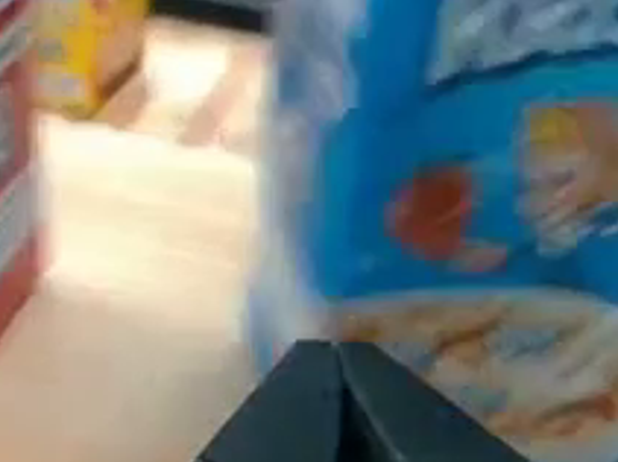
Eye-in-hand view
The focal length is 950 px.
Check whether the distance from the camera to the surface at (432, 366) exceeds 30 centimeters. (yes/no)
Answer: no
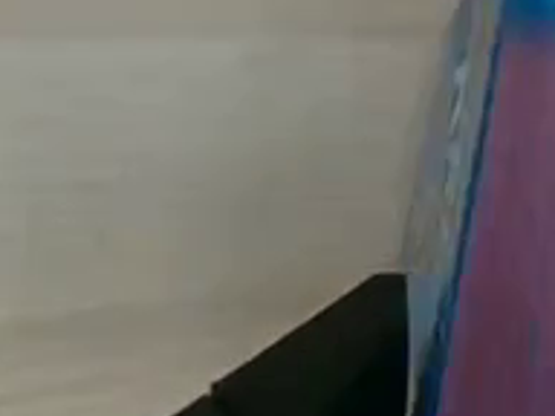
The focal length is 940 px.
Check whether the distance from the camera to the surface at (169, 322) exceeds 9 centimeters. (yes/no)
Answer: yes
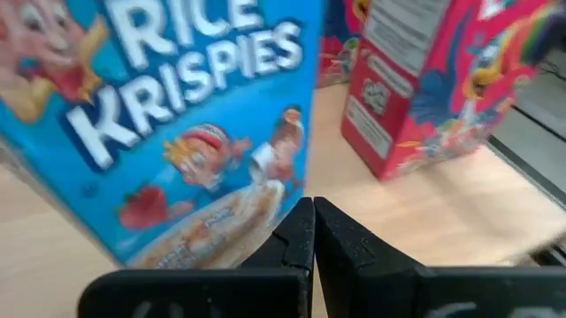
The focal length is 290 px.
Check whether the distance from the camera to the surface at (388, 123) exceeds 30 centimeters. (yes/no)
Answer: no
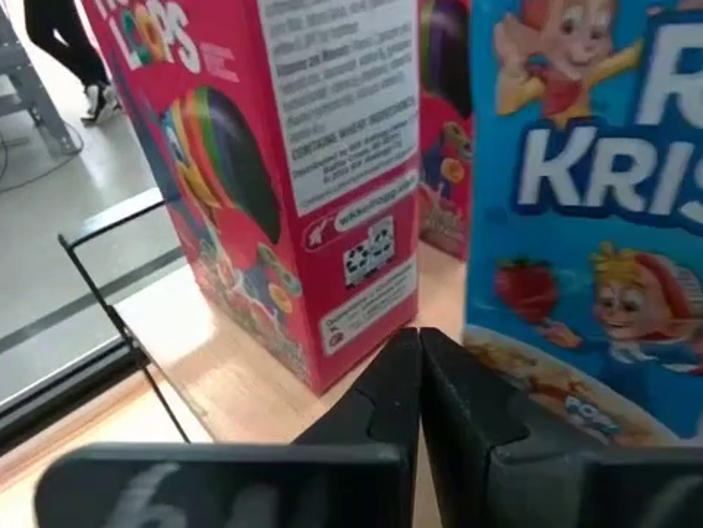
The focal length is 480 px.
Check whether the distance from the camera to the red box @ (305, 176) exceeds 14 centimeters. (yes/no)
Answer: no
